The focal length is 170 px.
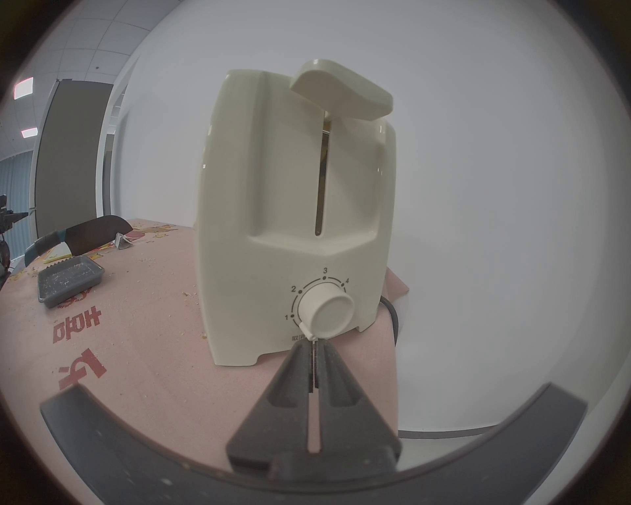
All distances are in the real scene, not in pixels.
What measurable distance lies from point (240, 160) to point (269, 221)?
31 millimetres

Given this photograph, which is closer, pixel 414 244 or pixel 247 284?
pixel 247 284

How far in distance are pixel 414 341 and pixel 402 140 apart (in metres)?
0.425

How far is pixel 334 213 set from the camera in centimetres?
9.7

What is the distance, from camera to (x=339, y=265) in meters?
0.100

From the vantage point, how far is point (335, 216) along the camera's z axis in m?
0.097

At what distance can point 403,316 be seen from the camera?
0.334m

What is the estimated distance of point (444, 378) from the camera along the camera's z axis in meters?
0.317

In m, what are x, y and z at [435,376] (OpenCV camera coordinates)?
(0.317, 0.331, 0.326)

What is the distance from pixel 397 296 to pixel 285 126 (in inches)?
13.93

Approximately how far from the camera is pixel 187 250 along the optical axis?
0.914 feet

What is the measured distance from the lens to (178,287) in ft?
0.524

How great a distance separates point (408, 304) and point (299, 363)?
336 mm

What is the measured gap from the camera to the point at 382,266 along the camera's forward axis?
125mm

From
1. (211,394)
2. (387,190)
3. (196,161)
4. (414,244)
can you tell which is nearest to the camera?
(211,394)

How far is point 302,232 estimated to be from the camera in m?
0.089

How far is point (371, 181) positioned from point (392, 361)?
0.127m

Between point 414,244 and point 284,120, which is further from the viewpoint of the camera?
point 414,244

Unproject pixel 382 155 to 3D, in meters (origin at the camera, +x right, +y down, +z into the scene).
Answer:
(0.046, -0.066, 0.103)

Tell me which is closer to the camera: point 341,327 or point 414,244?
point 341,327

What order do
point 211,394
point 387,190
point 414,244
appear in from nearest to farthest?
point 211,394 → point 387,190 → point 414,244

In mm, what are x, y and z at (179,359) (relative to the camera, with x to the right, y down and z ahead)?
(-89, 71, 81)

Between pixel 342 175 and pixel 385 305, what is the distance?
0.143m
